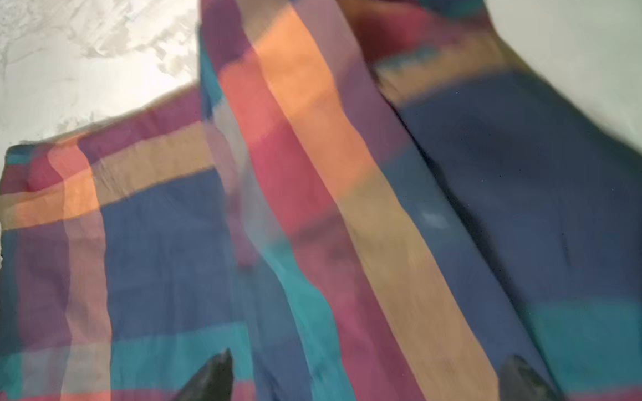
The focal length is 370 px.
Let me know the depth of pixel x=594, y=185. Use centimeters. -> 13.7 centimeters.
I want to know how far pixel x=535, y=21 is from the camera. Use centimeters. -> 18.4 centimeters.
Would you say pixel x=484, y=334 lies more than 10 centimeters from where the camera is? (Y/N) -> Y.
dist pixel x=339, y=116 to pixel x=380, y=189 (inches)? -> 1.7 inches.
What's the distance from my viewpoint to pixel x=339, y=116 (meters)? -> 0.198 meters.
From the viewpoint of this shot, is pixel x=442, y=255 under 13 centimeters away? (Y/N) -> N.
